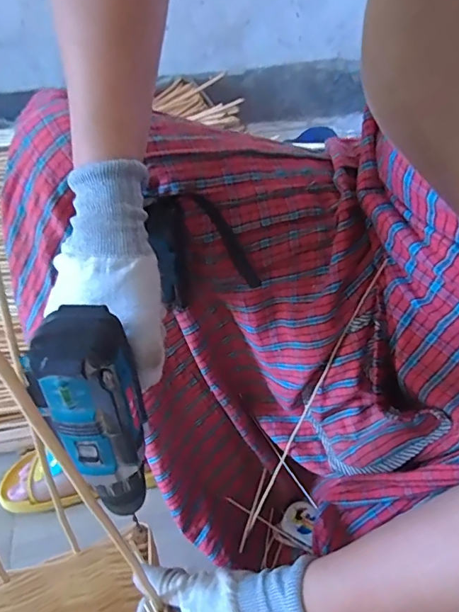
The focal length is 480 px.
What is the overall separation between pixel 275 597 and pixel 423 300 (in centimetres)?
24.6

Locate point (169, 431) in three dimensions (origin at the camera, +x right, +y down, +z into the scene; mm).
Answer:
(-68, 144, 529)

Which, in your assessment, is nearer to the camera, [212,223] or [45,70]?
[212,223]

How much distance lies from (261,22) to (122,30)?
1370mm

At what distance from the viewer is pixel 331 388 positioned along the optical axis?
1.553ft

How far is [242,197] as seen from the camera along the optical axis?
1.376 feet

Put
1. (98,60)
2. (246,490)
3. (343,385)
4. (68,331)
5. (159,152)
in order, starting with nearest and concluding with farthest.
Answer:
(68,331), (98,60), (159,152), (343,385), (246,490)

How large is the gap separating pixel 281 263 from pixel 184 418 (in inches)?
8.70

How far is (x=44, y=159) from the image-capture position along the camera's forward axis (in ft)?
1.273

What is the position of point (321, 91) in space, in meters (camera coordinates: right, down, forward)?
(0.308, -0.707, 1.666)

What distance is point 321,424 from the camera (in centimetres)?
52.1

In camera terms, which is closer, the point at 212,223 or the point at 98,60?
the point at 98,60

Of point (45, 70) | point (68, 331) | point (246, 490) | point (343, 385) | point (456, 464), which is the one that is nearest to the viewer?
point (68, 331)

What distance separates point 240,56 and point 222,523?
1402 mm

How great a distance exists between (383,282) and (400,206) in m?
0.064

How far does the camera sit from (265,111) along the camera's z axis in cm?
164.7

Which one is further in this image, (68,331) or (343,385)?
(343,385)

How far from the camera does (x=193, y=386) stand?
1.751 feet

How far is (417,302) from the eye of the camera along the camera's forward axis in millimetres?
381

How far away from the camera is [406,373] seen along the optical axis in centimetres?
39.5

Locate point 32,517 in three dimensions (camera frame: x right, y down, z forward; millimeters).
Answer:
(-282, 303, 652)

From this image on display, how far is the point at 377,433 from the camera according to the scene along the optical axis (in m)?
0.453

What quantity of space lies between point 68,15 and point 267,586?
38.2 centimetres
